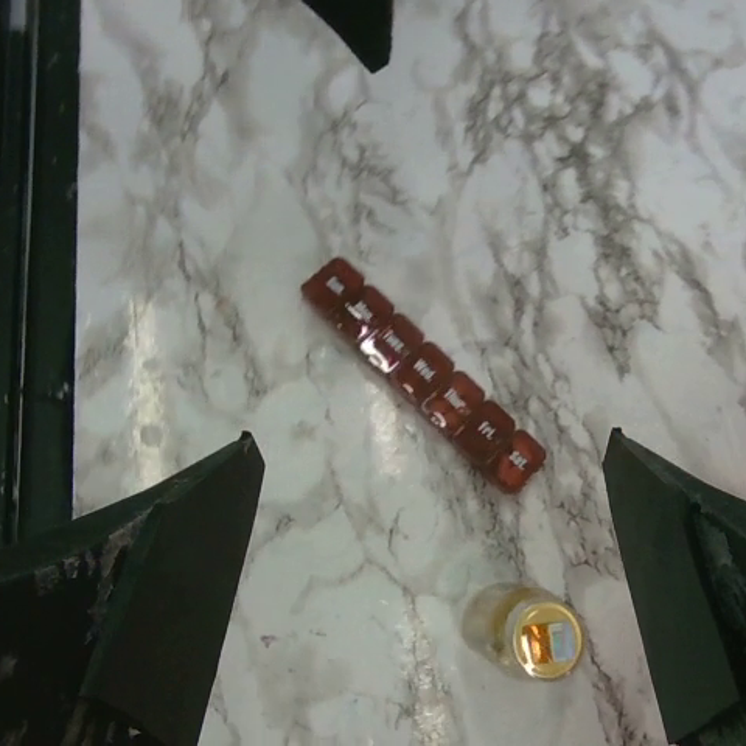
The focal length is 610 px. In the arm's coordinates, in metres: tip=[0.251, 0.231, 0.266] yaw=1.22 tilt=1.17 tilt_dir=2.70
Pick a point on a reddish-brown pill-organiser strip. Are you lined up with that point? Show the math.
Reddish-brown pill-organiser strip: at (504, 451)
Going straight down, the gripper lands at: (355, 520)
Gap right in the image ≈ 0.094 m
Gap up in the image ≈ 0.044 m
Image right, in the arm's axes = (cos(yaw), sin(yaw)) = (cos(1.22), sin(1.22)) = (0.344, 0.939)
Image up, in the arm's axes = (-sin(yaw), cos(yaw)) = (-0.939, 0.344)
Move = gap right · image right + gap up · image up = 0.094 · (0.344, 0.939) + 0.044 · (-0.939, 0.344) = (-0.009, 0.103) m
Goal = tip + move = (0.251, 0.231) + (-0.009, 0.103) = (0.242, 0.334) m
Distance to move = √((-0.009)² + 0.103²) = 0.103 m
Lined up (within 0.02 m)? 0.103 ≥ 0.02, so no
